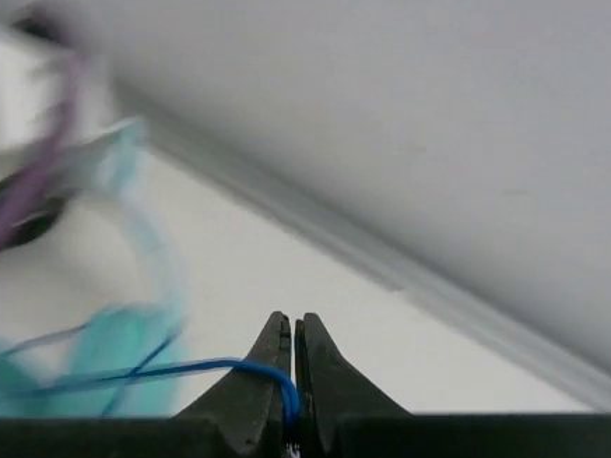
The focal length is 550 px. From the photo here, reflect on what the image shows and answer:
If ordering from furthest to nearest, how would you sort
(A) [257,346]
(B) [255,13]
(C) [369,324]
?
(C) [369,324]
(B) [255,13]
(A) [257,346]

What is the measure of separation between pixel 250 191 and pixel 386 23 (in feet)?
0.862

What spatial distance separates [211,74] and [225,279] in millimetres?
238

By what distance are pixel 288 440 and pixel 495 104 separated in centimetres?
44.7

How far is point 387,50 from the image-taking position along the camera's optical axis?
49.1 centimetres

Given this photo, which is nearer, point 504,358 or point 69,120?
point 69,120

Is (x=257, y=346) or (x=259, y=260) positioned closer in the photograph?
(x=257, y=346)

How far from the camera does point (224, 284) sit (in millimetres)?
573

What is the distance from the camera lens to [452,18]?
1.437ft

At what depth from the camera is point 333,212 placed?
661 millimetres

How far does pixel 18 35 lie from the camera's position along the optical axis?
0.713 ft

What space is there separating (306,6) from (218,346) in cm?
33.2

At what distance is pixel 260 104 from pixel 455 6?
25.7 cm

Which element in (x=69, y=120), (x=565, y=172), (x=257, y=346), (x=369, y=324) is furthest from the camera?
(x=369, y=324)

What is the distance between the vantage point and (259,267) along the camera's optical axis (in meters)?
0.590

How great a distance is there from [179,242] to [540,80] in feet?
1.247

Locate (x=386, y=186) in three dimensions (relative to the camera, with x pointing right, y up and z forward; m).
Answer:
(0.089, 0.047, 0.608)

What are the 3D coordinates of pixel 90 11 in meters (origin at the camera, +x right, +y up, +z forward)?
(-0.262, 0.264, 0.664)

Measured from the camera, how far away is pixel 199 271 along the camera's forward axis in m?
0.576

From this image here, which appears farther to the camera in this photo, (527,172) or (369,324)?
(369,324)

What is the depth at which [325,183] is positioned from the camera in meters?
0.658

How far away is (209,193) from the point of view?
0.631 metres

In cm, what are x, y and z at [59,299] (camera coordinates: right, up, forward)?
(-24.3, -7.0, 53.7)
